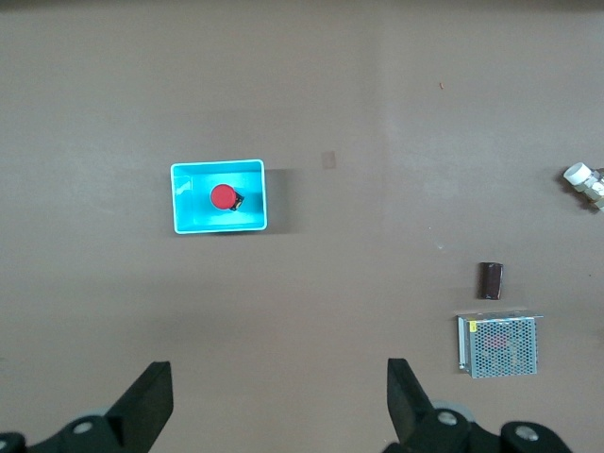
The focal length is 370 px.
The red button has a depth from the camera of 55 centimeters.
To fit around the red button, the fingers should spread 4 centimeters.
